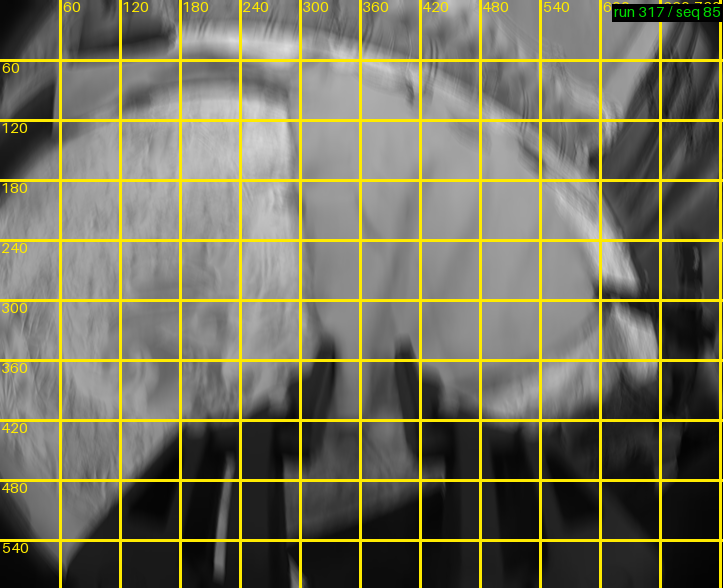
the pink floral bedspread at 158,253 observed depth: 4.9 inches.
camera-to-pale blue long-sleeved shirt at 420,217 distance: 7.8 inches.
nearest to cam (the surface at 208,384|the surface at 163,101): The surface at 208,384.
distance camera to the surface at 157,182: 5.7 inches.
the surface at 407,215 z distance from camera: 7.5 inches.
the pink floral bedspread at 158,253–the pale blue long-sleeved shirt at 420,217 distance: 6.9 inches.
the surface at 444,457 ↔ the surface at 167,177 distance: 8.6 inches.
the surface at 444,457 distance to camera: 2.5 inches.
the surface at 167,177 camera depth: 5.9 inches.
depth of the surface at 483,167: 11.3 inches.
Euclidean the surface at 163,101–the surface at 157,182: 5.9 inches.
